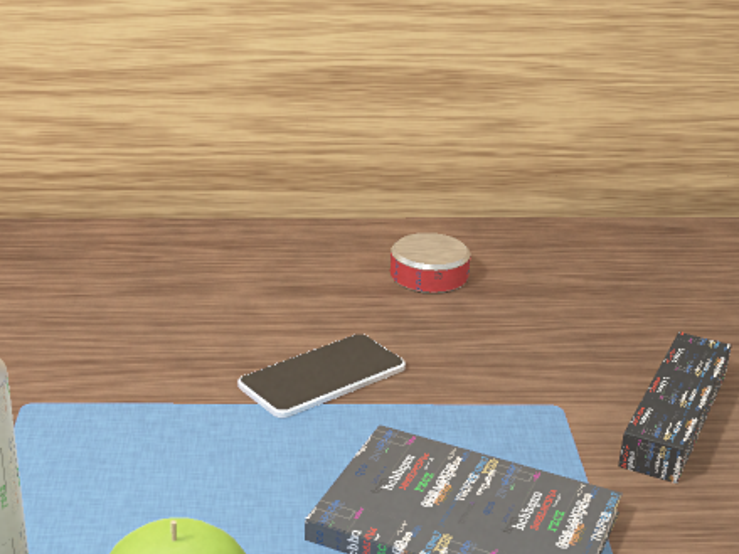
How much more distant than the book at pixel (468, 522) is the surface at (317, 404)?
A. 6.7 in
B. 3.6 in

A

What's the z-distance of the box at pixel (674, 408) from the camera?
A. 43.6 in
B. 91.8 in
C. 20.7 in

A

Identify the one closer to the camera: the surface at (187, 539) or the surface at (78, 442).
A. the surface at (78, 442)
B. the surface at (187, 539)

B

